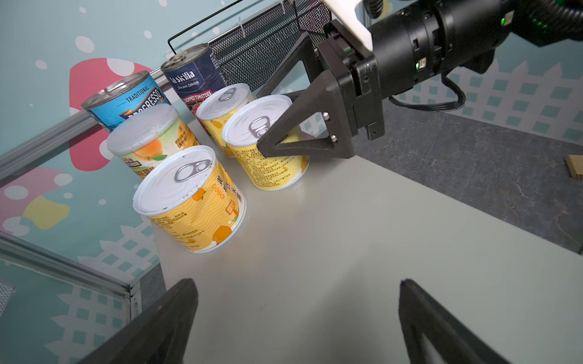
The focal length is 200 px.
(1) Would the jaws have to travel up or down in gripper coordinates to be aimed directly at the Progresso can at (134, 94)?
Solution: up
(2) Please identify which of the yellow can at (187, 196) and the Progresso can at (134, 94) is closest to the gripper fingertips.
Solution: the yellow can
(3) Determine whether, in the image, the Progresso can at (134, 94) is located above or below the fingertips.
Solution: above
